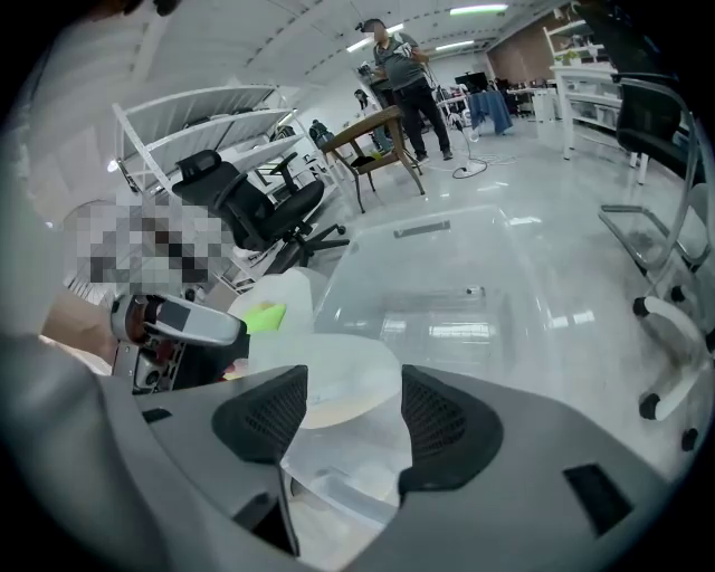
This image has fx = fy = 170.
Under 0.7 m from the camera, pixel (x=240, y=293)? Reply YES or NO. NO
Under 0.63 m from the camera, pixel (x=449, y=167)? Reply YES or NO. NO
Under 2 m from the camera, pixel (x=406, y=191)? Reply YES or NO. YES
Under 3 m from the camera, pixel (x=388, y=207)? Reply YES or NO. YES
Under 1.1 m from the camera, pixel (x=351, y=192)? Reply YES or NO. NO
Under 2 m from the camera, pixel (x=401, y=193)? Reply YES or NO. YES
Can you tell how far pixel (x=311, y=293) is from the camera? 0.53 m
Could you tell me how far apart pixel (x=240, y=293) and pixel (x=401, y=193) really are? 1.88 m
